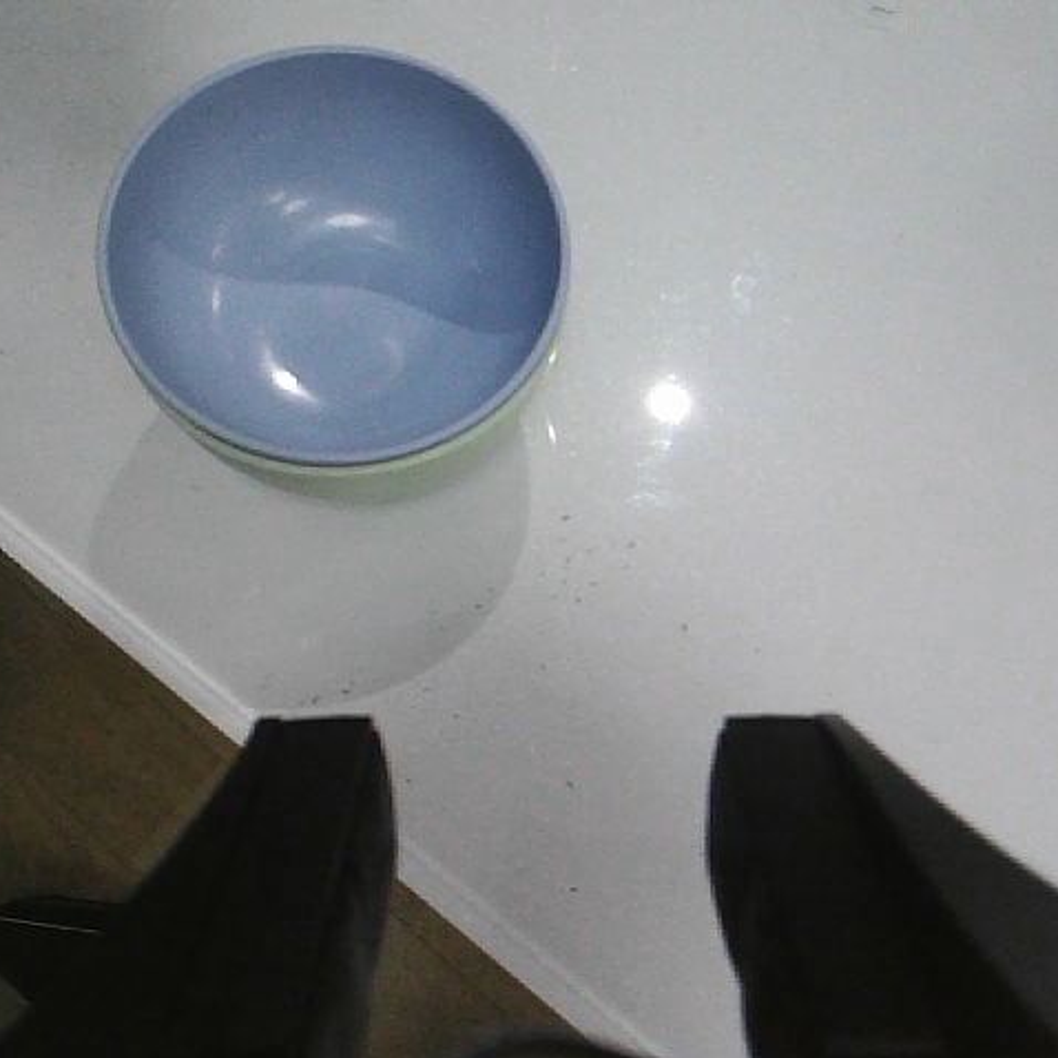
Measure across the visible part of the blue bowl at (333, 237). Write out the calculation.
True size ≈ 13.3 cm
Opposite edges: (100, 258), (565, 258)
Size in the image = 565 − 100 = 465 px
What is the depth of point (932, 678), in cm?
33.7
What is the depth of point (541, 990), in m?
0.30
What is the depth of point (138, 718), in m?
1.11
